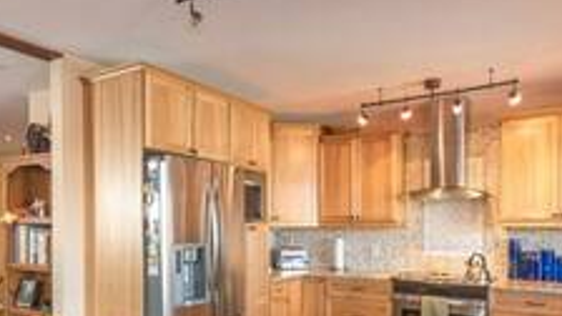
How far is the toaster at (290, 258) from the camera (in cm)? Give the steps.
Edge pixels: (271, 258), (309, 258)
Actual size ~ 36.5 cm
Size in the image = 309 - 271 = 38 px
Focal length ~ 510 px
Distance = focal length * actual size / size in the image = 510 * 36.5 / 38 = 489.9 cm
